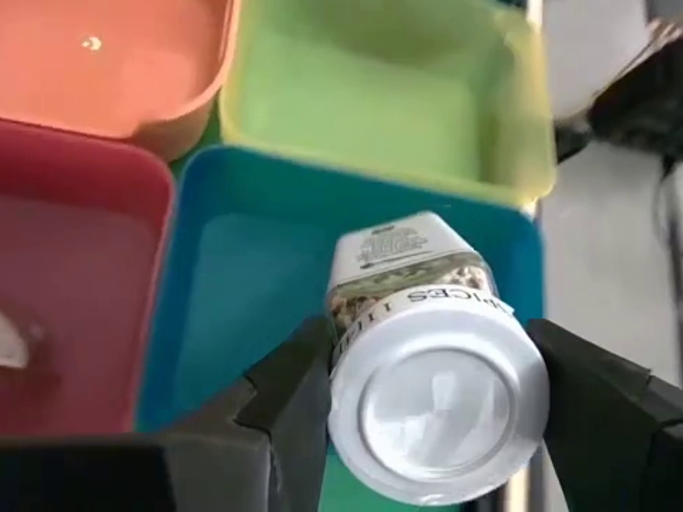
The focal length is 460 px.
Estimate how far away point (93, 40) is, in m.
0.253
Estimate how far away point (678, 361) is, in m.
1.558
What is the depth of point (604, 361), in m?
0.080
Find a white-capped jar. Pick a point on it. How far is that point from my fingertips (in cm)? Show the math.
Where the fingertips would meet: pixel (435, 338), depth ≈ 10.9 cm
White-capped jar: pixel (437, 417), depth ≈ 8.9 cm
Ahead = object depth - fingertip depth = 8.9 - 10.9 = -2.0 cm
Right of the fingertips ≈ -0.1 cm
Down from the fingertips ≈ 1.2 cm
Distance = √(ahead² + right² + down²) = √((-2.0)² + (-0.1)² + 1.2²) = 2.3 cm
